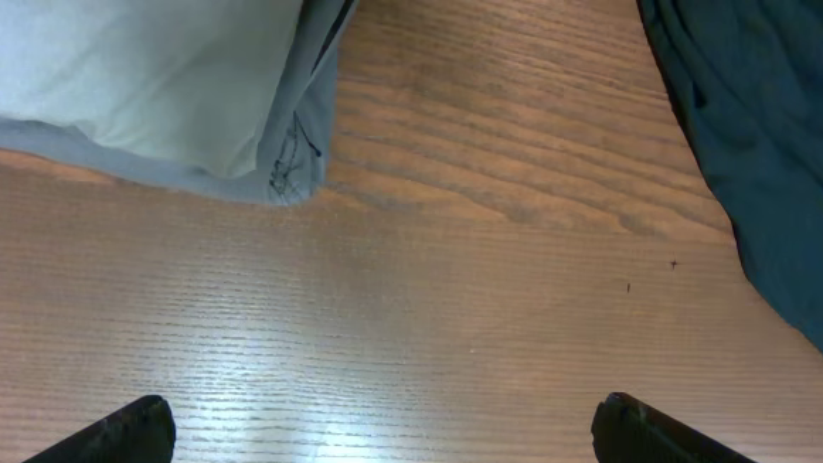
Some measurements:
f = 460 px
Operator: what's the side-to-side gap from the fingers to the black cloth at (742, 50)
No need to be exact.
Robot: Right 24 cm
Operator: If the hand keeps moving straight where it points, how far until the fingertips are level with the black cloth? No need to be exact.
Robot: 27 cm
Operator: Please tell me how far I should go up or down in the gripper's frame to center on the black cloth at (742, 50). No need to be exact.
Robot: Up 6 cm
